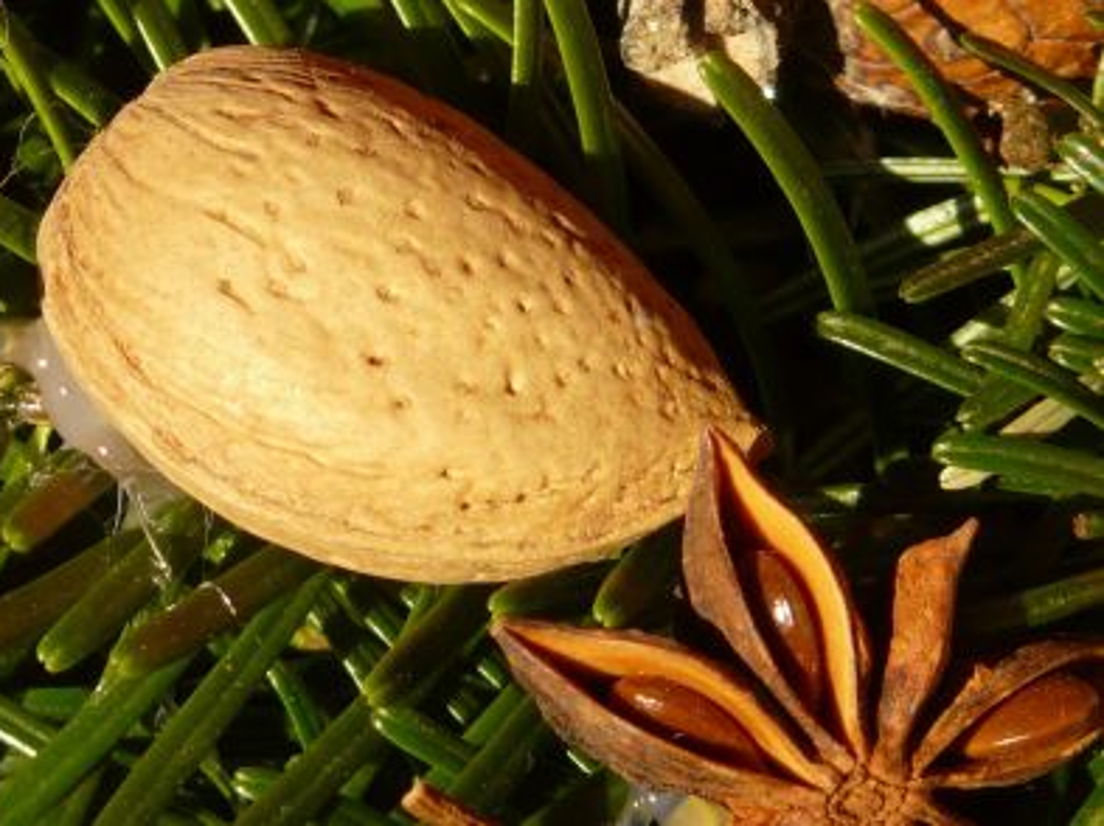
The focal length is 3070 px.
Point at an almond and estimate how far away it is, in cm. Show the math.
Location: (369, 324)
Endpoints: (71, 178), (689, 481)
Size in the image = √((689 − 71)² + (481 − 178)²) = 688 px
Actual size ≈ 3.1 cm
Depth = focal length × actual size ÷ size in the image = 3070 × 3.1 ÷ 688 = 13.8 cm
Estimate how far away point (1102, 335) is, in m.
0.143
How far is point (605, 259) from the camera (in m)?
0.141
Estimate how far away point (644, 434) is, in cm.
13.8
